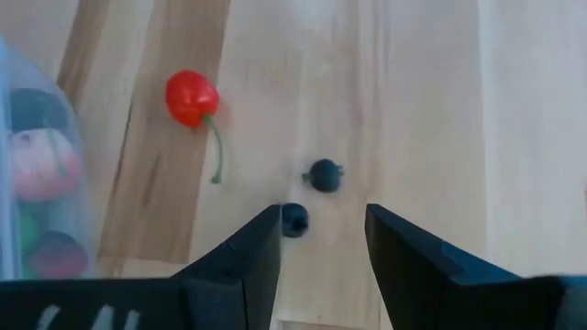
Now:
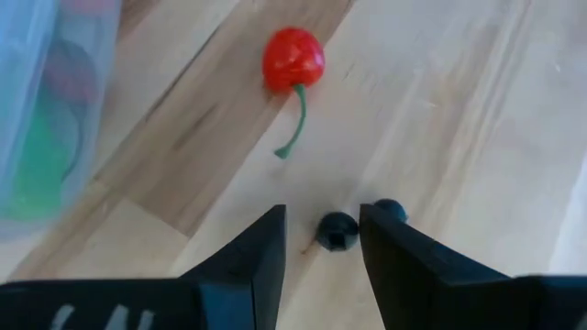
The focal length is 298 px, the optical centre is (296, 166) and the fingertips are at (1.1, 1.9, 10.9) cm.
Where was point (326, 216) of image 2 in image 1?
[283, 207]
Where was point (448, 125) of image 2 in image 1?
[349, 75]
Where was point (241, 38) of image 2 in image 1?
[154, 95]
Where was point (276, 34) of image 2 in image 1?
[168, 83]
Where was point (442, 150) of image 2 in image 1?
[353, 99]
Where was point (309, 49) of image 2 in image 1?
[198, 86]
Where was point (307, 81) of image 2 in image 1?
[209, 111]
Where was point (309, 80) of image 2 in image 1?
[210, 110]
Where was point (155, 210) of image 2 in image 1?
[151, 256]
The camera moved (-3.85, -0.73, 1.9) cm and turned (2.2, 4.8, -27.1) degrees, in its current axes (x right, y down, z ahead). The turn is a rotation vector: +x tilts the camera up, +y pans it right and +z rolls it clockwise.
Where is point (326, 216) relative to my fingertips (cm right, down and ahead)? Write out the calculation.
Match in image 1: (283, 207)
Lens distortion: small
With the camera's turn undone = (283, 207) rotated by (-2.2, -4.8, 27.1) degrees = (238, 202)
Disparity in x = 238 − 326 = -88 px
Pixels from centre = 238 − 296 = -58 px
Depth = (focal length × move right − pixels from centre × move ahead) / disparity = (298 × (-3.85) − (-58) × 1.9) / (-88) = (-1147.3 − (-110.2)) / (-88) = -1037.1 / (-88) = 11.8 cm
Right of the camera = (x − centre x) × depth / focal length = (326 − 296) × 11.8 / 298 = 1.2 cm
Down from the camera = (y − centre y) × depth / focal length = (216 − 166) × 11.8 / 298 = 2.0 cm
From the fingertips = (right, down, depth) − fingertips = (1.2, 2.0, 11.8) − (1.1, 1.9, 10.9) = (0.1, 0.1, 0.9) cm
Between the fingers? maybe
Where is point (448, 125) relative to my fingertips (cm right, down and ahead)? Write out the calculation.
Match in image 1: (349, 75)
Lens distortion: small
With the camera's turn undone = (349, 75) rotated by (-2.2, -4.8, 27.1) degrees = (356, 116)
Disparity in x = 356 − 448 = -92 px
Pixels from centre = 356 − 296 = 60 px
Depth = (focal length × move right − pixels from centre × move ahead) / disparity = (298 × (-3.85) − 60 × 1.9) / (-92) = (-1147.3 − 114) / (-92) = -1261.3 / (-92) = 13.7 cm
Right of the camera = (x − centre x) × depth / focal length = (448 − 296) × 13.7 / 298 = 7.0 cm
Down from the camera = (y − centre y) × depth / focal length = (125 − 166) × 13.7 / 298 = -1.9 cm
From the fingertips = (right, down, depth) − fingertips = (7.0, -1.9, 13.7) − (1.1, 1.9, 10.9) = (5.9, -3.8, 2.8) cm
Between the fingers? no
